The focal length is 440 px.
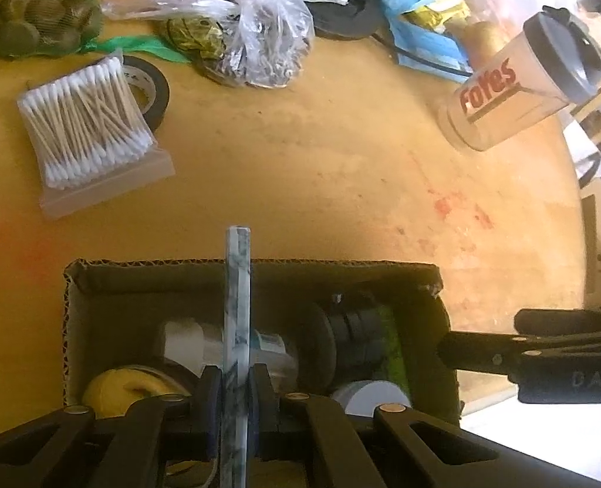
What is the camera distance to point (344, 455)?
7.4 centimetres

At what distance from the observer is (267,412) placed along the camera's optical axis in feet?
0.31

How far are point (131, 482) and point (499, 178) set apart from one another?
1.689 feet

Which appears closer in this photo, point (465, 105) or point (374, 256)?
point (374, 256)

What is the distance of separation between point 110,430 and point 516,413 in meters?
0.45

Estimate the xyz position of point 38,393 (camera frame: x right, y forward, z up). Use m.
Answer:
(-0.161, 0.225, -0.092)

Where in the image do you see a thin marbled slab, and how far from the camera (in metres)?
[238,308], 0.132 metres

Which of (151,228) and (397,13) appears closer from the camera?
(151,228)

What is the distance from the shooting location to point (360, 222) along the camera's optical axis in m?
0.37

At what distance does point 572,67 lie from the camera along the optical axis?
1.002ft

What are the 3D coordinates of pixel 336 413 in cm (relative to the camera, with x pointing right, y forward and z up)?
(0.9, 9.2, -3.7)

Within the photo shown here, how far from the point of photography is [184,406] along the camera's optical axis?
9.2 centimetres

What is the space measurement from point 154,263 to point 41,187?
131mm

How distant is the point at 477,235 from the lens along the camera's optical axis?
0.43m

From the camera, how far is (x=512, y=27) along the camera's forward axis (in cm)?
53.5

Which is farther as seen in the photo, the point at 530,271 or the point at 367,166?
the point at 530,271

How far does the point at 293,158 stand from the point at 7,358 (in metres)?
0.26

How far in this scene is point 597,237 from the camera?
0.59 m

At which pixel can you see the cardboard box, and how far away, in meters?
[77, 333], 0.185 meters
